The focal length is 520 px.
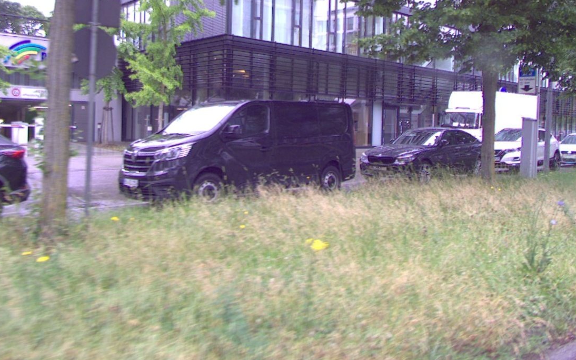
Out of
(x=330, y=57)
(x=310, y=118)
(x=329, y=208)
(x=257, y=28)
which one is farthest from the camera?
(x=330, y=57)

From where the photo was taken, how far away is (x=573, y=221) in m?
6.53

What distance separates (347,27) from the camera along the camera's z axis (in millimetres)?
32191

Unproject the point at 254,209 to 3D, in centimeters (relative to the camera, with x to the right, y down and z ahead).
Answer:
(-47, 39, 735)

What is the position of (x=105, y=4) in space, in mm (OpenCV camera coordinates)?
(-2117, -1955, 5826)

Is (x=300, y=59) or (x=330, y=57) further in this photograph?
(x=330, y=57)

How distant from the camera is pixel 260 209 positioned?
24.0ft

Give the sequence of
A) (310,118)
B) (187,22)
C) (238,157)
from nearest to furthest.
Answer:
1. (238,157)
2. (310,118)
3. (187,22)

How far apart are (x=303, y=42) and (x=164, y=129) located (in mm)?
17674

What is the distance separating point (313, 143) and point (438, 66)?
29.1m

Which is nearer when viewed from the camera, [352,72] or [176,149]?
[176,149]

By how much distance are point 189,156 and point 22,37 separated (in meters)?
22.8

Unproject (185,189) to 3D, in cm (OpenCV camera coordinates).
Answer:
(-147, 14, 747)

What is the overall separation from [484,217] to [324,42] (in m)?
21.4

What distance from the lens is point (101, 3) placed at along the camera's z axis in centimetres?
580

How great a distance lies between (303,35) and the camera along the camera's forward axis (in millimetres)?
26331

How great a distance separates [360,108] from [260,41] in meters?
8.83

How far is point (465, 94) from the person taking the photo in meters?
28.9

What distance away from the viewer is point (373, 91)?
1181 inches

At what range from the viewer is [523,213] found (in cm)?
765

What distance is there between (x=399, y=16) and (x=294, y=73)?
52.1 ft

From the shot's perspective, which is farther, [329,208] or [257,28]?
[257,28]

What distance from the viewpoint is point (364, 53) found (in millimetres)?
9133
